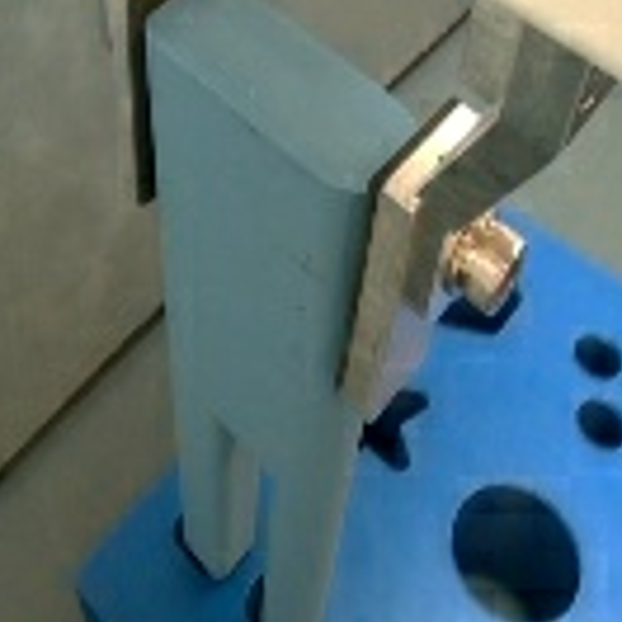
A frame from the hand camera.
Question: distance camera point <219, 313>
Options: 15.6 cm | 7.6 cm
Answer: 15.6 cm

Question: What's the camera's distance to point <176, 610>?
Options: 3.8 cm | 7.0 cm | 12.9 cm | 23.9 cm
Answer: 23.9 cm

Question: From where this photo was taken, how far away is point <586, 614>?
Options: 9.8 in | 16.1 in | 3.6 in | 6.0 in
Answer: 9.8 in

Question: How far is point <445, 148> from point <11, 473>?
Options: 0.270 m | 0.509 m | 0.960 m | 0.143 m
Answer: 0.270 m

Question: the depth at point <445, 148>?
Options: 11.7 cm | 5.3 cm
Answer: 11.7 cm

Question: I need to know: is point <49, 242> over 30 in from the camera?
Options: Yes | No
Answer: No

